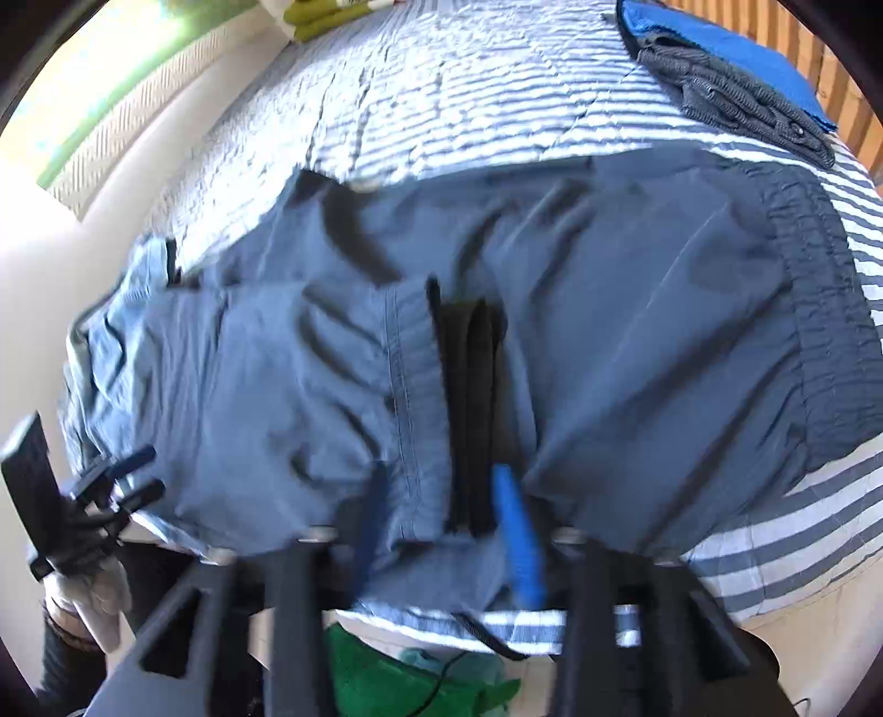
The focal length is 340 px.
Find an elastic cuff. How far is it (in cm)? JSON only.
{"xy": [409, 322], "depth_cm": 13.7}
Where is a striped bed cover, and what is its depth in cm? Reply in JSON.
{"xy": [424, 88], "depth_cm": 27.0}
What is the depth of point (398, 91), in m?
0.28
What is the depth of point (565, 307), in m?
0.15
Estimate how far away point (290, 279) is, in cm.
21.1
